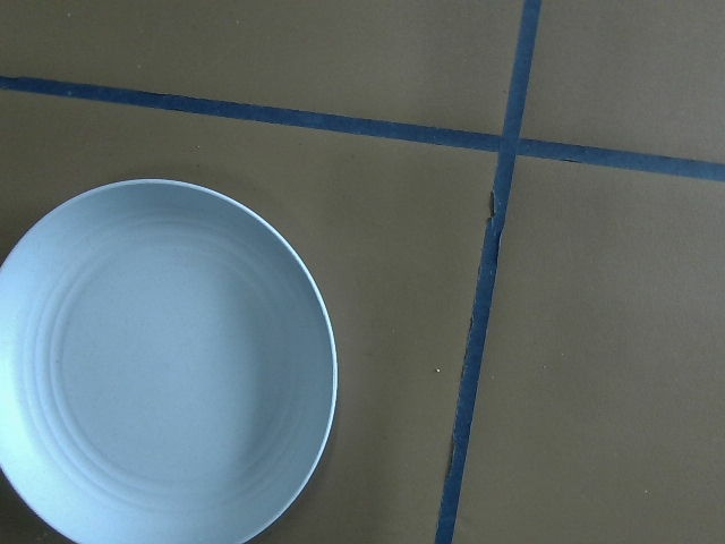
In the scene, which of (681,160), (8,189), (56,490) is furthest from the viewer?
(8,189)

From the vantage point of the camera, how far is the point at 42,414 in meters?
0.34

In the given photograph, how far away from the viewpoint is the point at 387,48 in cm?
32.4

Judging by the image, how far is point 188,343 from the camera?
0.34 metres

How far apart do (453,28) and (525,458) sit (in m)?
0.26

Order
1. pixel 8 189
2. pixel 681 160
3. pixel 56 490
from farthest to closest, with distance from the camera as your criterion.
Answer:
pixel 8 189
pixel 56 490
pixel 681 160

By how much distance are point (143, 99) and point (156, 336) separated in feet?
0.51

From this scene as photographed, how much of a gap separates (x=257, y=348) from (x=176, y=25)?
216 millimetres

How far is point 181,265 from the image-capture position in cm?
33.4

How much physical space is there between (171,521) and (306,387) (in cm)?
12.2

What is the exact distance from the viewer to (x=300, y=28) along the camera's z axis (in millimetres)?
330

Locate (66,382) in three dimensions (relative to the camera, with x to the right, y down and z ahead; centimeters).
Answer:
(-19.6, 7.4, 34.4)

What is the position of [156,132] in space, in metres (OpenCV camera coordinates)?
(-0.135, -0.090, 0.341)

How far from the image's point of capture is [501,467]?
316mm

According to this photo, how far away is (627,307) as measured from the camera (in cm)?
30.8

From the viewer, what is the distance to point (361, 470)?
1.071 ft

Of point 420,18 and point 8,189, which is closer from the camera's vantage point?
point 420,18

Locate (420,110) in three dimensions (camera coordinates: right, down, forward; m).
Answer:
(0.035, -0.098, 0.322)

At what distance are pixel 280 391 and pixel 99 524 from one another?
0.14m

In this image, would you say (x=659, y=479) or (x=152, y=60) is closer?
(x=659, y=479)

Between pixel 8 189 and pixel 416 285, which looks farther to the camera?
pixel 8 189

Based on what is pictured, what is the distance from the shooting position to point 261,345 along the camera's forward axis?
0.33 metres

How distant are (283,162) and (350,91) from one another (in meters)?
0.06
